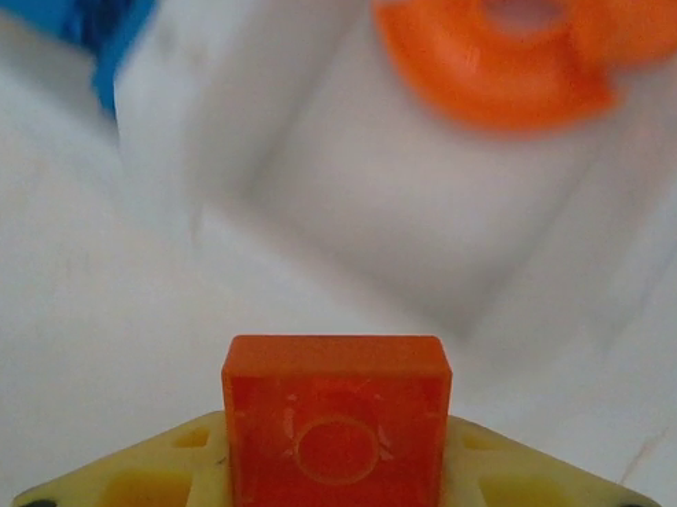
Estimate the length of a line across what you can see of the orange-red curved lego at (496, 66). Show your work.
Physical size ≈ 8.0 cm
Edges: (376, 22), (607, 108)
Size in pixels = √((607 - 376)² + (108 - 22)²) = 246 px
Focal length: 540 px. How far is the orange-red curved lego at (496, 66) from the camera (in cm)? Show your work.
Depth = focal length × physical size / size in pixels = 540 × 8.0 / 246 = 17.6 cm
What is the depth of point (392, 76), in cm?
19.6
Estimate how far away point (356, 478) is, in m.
0.078
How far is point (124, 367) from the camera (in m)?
0.219
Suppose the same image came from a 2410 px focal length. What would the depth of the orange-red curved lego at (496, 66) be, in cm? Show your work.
Depth = focal length × physical size / size in pixels = 2410 × 8.0 / 246 = 78.4 cm
